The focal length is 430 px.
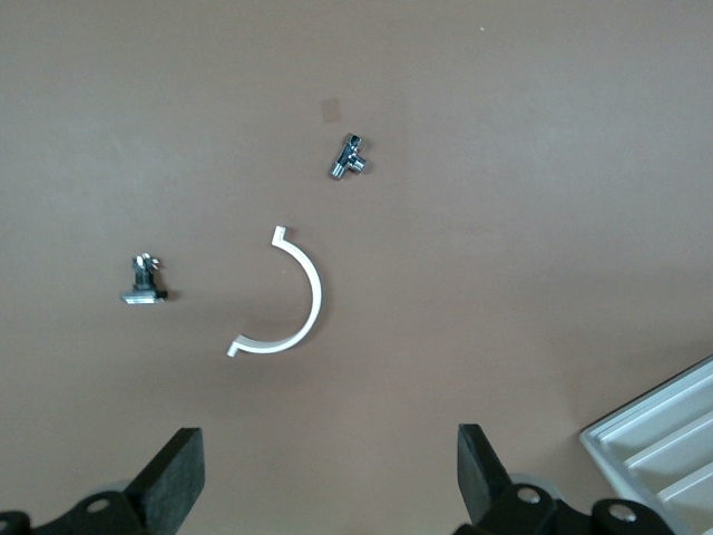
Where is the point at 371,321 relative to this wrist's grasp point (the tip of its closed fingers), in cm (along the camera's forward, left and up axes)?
(43.7, -2.6, -0.6)

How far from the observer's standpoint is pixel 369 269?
1.938ft

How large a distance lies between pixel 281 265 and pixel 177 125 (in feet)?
0.77

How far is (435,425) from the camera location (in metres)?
0.62

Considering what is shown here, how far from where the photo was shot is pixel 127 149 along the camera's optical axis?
0.58 metres

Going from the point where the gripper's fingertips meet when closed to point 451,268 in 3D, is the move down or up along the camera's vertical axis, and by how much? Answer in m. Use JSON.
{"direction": "up", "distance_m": 0.068}

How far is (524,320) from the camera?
589 mm

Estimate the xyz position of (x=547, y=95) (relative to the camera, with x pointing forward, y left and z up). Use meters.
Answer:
(0.545, -0.238, 0.225)

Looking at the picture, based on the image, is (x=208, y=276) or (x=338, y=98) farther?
(x=208, y=276)

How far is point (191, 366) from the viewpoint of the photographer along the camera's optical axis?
62.6 centimetres

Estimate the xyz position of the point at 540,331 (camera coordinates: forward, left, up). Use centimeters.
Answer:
(58.9, -24.8, -8.1)

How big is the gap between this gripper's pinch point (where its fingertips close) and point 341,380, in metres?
0.46

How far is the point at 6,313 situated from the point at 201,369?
0.988 feet

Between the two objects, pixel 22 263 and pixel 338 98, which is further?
pixel 22 263

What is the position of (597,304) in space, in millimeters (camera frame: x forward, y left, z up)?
(580, -321, -44)

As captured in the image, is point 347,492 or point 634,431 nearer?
point 634,431

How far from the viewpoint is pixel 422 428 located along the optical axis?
0.62 meters

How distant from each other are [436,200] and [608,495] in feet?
1.62

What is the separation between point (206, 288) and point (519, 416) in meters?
0.48

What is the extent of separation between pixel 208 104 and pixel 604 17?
1.680 ft

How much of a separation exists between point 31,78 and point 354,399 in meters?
0.62

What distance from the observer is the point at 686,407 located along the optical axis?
55.0 cm

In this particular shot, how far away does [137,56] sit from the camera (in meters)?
0.57

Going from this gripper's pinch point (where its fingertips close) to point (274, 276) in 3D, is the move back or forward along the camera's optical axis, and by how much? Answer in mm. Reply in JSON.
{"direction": "forward", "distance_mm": 435}

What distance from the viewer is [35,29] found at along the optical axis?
56.9cm
